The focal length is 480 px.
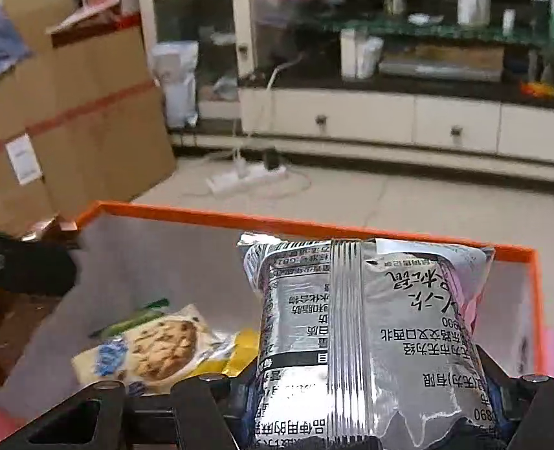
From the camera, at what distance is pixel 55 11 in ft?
6.430

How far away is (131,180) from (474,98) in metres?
1.081

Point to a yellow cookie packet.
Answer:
[154, 353]

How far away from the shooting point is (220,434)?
0.076 metres

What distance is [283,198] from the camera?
140.6 cm

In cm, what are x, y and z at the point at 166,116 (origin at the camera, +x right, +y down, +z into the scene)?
(-41.4, -39.2, 170.4)

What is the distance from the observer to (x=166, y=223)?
0.309 metres

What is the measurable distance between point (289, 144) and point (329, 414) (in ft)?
4.797

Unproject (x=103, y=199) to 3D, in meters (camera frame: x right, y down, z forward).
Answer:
(-0.556, -0.082, 1.466)

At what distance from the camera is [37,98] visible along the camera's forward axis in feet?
4.166

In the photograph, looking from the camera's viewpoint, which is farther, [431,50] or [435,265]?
[431,50]

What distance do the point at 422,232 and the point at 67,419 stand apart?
1160mm

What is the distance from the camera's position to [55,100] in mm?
1312

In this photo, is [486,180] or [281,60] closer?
[486,180]

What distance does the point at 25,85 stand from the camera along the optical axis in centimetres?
123.7

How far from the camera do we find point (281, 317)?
116 mm

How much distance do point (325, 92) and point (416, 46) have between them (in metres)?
0.322
